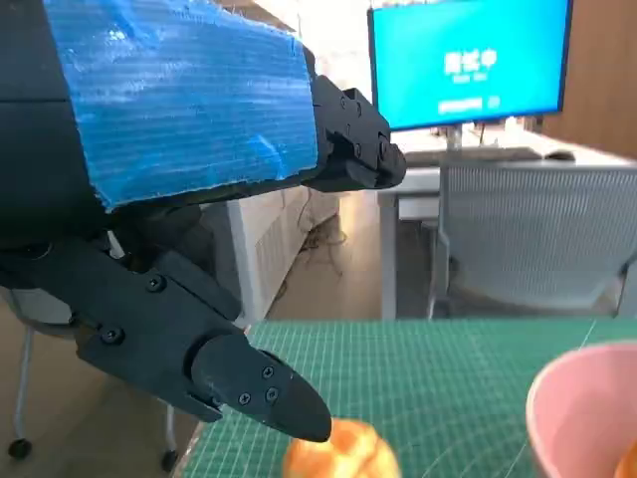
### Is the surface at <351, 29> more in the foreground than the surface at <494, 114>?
nope

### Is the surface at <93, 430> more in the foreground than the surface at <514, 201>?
nope

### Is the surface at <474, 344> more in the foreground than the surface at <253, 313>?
yep

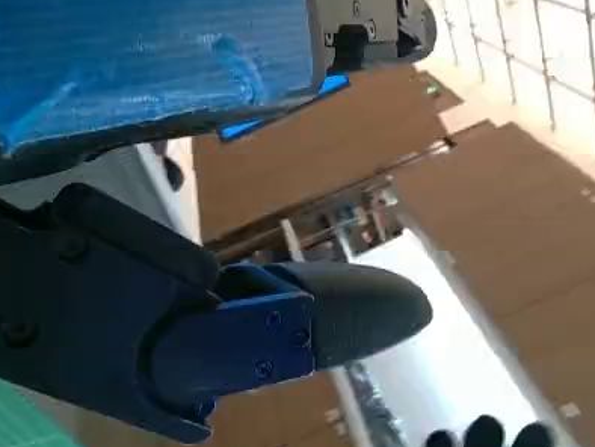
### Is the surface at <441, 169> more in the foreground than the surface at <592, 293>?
nope

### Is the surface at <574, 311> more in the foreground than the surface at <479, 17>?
yep

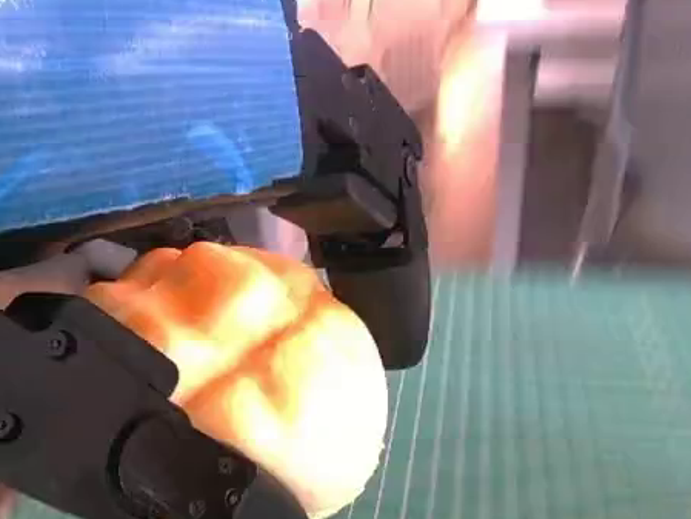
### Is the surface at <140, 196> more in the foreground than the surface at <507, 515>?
yep

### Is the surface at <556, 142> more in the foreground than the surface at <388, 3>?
yep

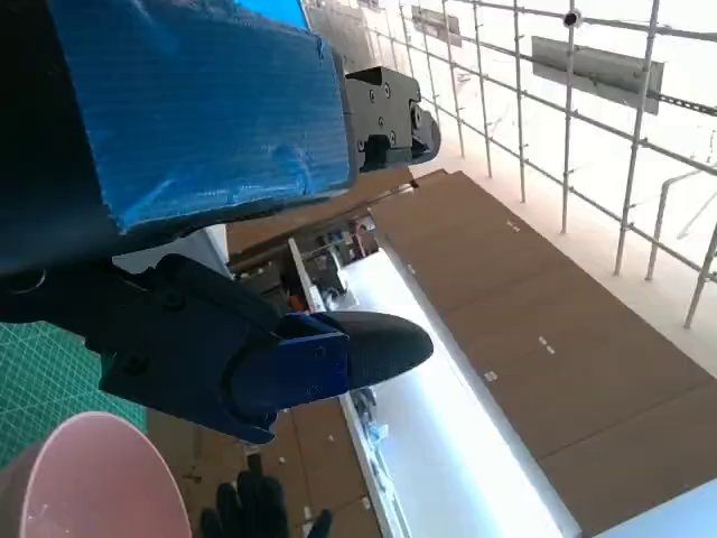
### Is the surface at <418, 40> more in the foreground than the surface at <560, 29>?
nope

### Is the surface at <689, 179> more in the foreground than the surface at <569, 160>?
yep

